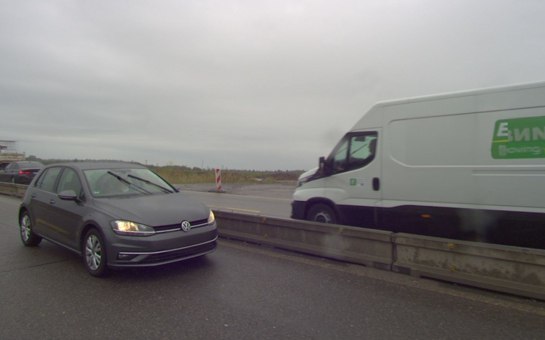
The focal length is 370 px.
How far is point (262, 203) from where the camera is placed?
13644mm

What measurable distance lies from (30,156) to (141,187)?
3191 cm

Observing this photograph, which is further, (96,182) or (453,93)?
(96,182)

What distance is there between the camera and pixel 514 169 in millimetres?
5196

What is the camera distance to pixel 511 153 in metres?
5.23

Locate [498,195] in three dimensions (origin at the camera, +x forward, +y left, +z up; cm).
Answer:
(532, -315, -34)

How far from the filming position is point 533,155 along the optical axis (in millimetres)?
5064

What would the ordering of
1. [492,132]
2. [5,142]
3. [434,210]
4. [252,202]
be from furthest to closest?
[5,142]
[252,202]
[434,210]
[492,132]

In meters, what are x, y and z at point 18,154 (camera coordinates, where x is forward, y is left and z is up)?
(31.82, 22.14, 1.34)

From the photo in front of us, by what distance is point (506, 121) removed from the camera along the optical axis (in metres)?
5.30

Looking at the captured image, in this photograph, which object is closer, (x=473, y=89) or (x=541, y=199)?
(x=541, y=199)

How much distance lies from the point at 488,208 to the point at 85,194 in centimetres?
675

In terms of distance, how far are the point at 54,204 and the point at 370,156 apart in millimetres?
5163

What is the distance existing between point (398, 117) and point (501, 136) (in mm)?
1469

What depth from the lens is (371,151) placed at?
655cm

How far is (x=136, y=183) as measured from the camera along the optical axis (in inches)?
270

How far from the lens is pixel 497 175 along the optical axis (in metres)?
5.32

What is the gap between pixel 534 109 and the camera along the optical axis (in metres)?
5.09

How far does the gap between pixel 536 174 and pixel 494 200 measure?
2.01ft

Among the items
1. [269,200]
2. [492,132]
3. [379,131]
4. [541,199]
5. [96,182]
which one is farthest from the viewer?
[269,200]

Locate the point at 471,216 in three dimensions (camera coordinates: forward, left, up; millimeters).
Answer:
(5532, -2893, -651)

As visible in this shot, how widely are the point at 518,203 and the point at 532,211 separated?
0.58ft
